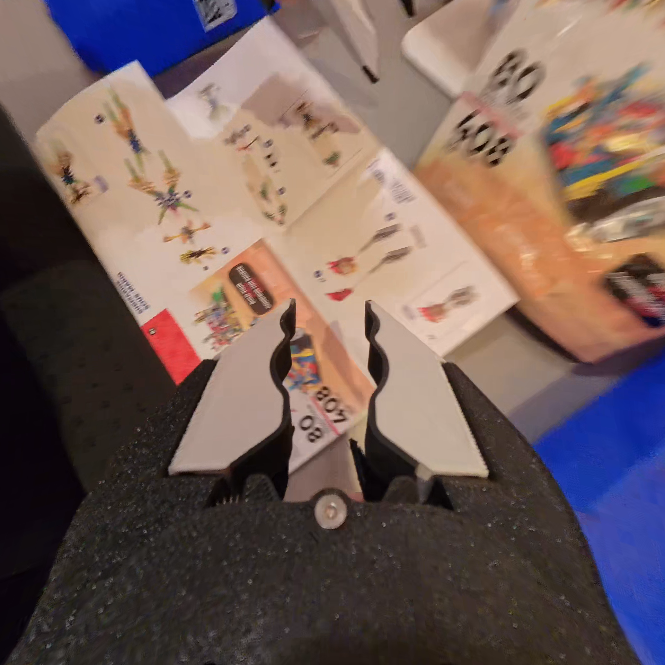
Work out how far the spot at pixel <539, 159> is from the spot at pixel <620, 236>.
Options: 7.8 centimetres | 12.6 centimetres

7.8 centimetres

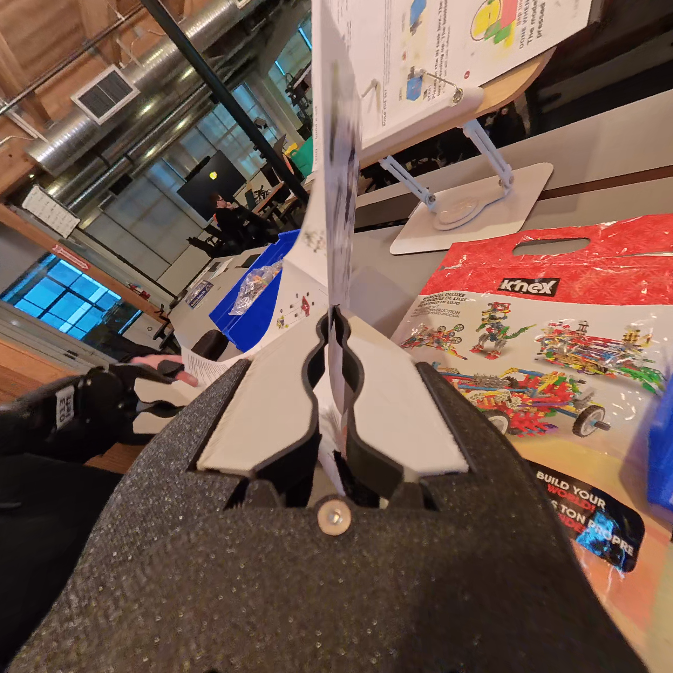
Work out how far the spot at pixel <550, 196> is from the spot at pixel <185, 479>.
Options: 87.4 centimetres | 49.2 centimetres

49.2 centimetres

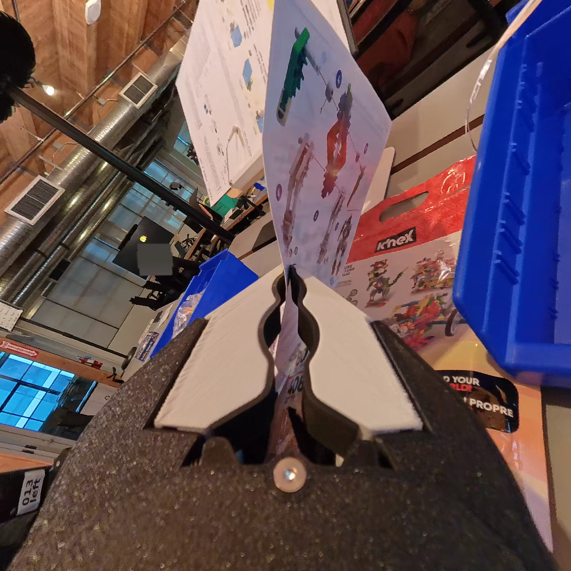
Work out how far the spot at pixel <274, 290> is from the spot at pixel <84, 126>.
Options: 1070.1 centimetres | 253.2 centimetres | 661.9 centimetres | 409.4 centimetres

661.9 centimetres

